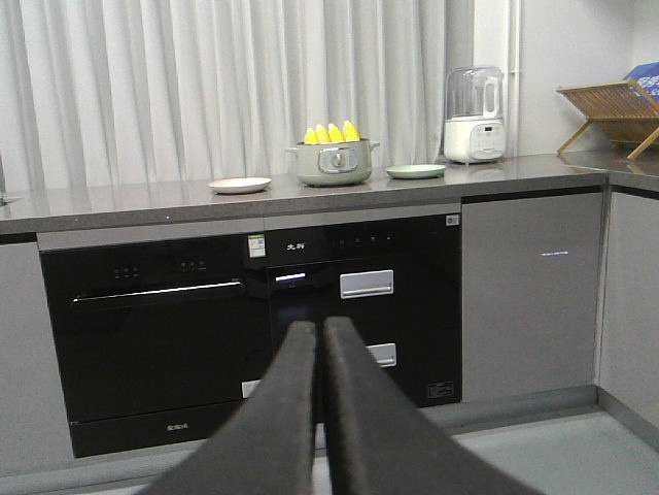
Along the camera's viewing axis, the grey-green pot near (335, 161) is 1.51 m out.
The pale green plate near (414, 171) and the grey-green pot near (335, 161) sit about 0.29 m from each other.
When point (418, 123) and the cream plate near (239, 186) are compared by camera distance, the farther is point (418, 123).
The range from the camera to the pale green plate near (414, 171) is 1.64 m.
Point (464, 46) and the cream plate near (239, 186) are 1.15 m apart.
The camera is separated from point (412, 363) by 1.60 m.
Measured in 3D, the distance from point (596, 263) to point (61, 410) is 1.65 m.
